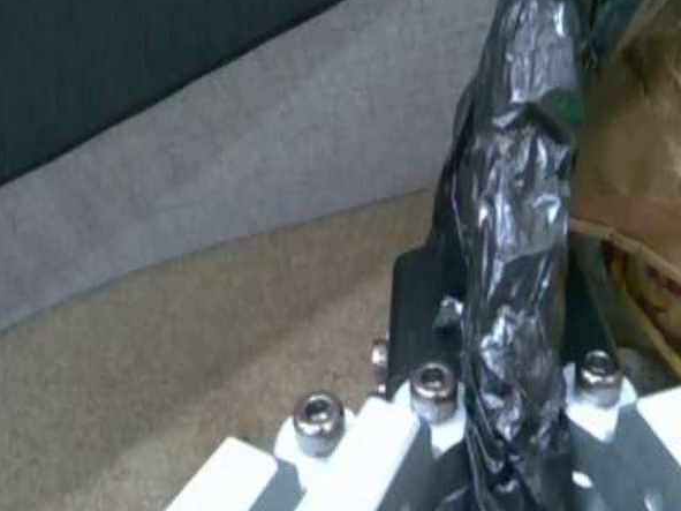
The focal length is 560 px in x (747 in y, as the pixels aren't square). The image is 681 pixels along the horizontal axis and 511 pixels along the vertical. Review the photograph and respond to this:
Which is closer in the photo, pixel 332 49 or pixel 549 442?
pixel 549 442

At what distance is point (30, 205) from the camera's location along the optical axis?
362mm

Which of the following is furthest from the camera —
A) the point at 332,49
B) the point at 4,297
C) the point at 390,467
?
the point at 4,297

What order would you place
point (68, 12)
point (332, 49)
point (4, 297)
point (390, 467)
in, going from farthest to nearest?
point (4, 297) → point (332, 49) → point (68, 12) → point (390, 467)

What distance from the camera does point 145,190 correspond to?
36.7 centimetres

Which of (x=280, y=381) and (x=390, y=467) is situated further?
(x=280, y=381)

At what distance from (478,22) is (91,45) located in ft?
0.645

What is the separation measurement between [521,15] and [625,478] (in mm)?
60

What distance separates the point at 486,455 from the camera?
9.2cm

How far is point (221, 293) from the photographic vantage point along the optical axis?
406mm

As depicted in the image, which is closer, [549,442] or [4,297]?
[549,442]

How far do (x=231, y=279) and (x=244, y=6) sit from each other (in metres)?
0.186

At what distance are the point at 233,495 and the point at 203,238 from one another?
0.332m

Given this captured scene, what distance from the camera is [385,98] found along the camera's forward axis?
33.9cm

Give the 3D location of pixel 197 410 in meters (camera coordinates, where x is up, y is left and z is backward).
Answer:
(-0.074, 0.090, -0.372)

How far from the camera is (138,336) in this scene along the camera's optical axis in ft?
1.327

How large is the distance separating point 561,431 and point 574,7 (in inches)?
2.17

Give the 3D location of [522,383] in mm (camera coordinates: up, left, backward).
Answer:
(-16, -30, -91)

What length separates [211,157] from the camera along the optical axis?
355mm

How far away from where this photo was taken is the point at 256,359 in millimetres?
380

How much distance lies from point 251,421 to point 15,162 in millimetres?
174

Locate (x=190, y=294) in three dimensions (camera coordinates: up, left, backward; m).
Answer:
(-0.021, 0.104, -0.409)

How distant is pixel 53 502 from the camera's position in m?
0.366
